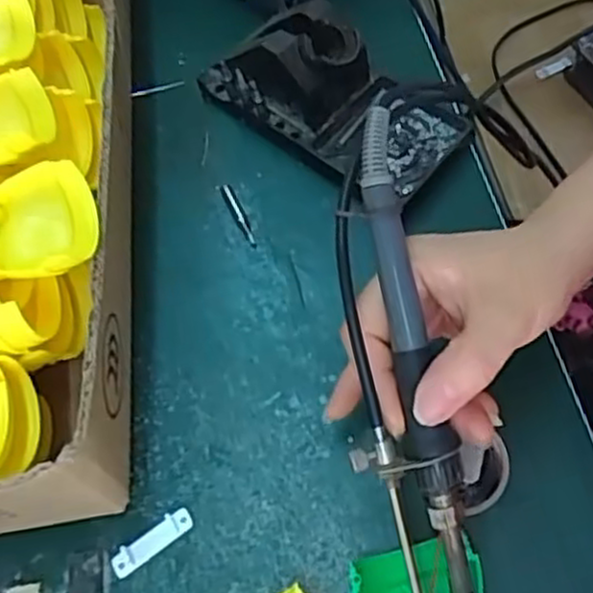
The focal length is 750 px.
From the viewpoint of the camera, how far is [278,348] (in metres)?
0.40

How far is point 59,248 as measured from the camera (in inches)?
13.35

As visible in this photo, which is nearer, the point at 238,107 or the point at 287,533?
the point at 287,533

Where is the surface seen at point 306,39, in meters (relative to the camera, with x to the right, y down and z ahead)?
(0.005, -0.138, 0.389)

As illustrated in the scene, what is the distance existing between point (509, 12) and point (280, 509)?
1.812ft

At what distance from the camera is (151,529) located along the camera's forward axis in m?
0.37

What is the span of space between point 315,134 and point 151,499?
209mm

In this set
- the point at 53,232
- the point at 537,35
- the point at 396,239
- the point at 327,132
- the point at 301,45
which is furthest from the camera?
the point at 537,35

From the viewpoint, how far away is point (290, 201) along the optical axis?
431 mm

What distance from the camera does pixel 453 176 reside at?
0.43 m

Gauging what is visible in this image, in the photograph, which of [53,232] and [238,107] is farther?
[238,107]

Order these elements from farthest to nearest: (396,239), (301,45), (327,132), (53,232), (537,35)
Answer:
(537,35), (327,132), (301,45), (53,232), (396,239)

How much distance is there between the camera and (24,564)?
1.213 ft

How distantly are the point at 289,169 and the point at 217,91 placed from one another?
7.2cm

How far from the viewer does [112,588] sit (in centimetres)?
36.0

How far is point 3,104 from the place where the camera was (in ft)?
1.22

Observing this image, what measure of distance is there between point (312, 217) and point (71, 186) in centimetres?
13.7

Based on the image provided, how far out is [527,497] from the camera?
14.02 inches

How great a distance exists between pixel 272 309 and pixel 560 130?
398 millimetres

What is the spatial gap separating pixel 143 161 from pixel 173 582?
233 millimetres

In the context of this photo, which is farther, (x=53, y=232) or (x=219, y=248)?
(x=219, y=248)

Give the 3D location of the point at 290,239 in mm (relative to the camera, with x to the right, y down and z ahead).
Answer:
(-3, -33, 421)

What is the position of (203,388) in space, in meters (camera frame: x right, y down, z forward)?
(-0.045, 0.044, 0.394)
